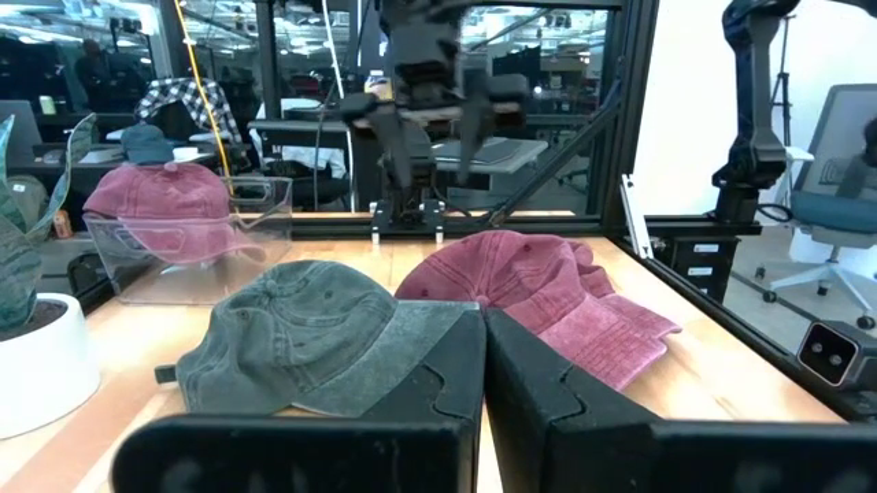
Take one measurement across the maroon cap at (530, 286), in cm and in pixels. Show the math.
True span ≈ 23.5 cm
Edges: (441, 249), (662, 342)
Span in pixels = √((662 − 441)² + (342 − 249)²) = 240 px
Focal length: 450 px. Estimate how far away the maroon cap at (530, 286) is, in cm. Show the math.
Depth = focal length × true span / span in pixels = 450 × 23.5 / 240 = 44.1 cm
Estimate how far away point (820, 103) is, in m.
2.544
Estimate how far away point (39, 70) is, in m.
2.918
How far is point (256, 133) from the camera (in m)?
1.321
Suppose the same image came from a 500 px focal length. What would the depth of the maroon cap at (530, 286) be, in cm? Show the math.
Depth = focal length × true span / span in pixels = 500 × 23.5 / 240 = 49.0 cm
